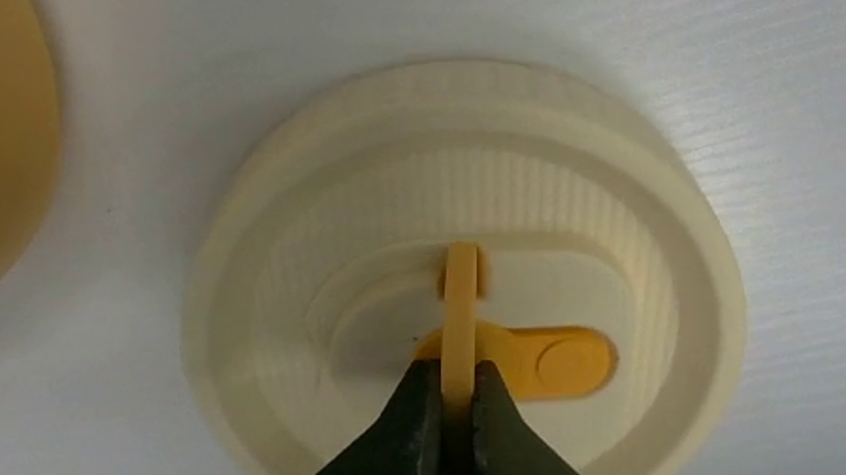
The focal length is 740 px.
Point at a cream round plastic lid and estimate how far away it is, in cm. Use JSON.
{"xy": [313, 302], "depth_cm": 14.5}
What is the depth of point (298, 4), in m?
0.136
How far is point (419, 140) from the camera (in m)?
0.128
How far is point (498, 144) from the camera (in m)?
0.128
